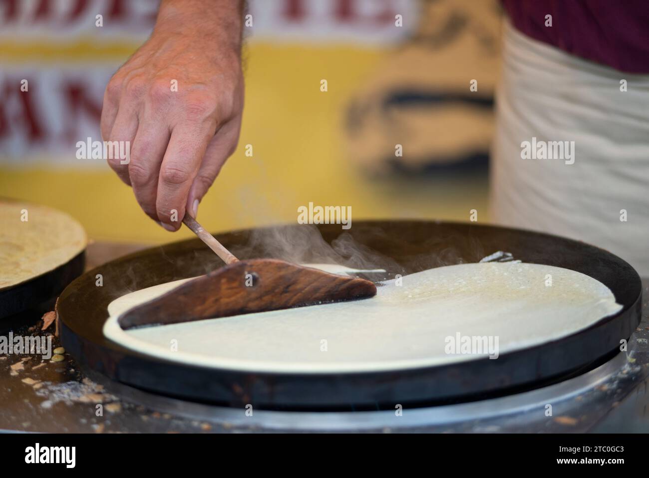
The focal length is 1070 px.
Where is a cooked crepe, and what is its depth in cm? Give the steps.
Pixel: (384, 320)
Opposite edges: (108, 336), (614, 297)
Size in the image = sqrt((614 - 108)^2 + (336 - 297)^2) = 508 px
True size ≈ 35.2 cm
Depth = focal length * true size / size in the image = 1070 * 35.2 / 508 = 74.1 cm
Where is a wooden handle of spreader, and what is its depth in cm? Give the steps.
Pixel: (209, 239)
Opposite edges: (184, 217), (235, 261)
Size in the image = sqrt((235 - 184)^2 + (261 - 217)^2) = 67 px
True size ≈ 5.4 cm
Depth = focal length * true size / size in the image = 1070 * 5.4 / 67 = 86.2 cm
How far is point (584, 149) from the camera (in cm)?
108.3
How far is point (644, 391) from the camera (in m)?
0.716
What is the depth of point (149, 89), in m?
0.862
